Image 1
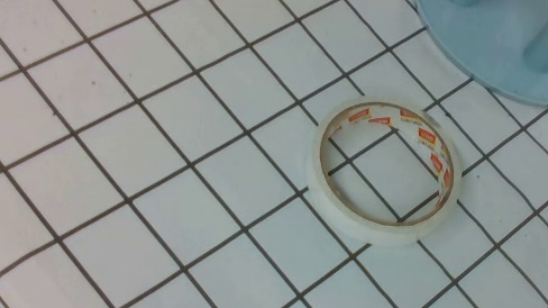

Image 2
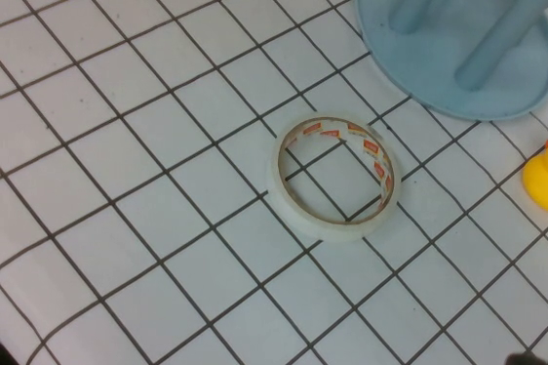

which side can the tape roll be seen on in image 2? Right.
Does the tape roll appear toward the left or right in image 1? Right.
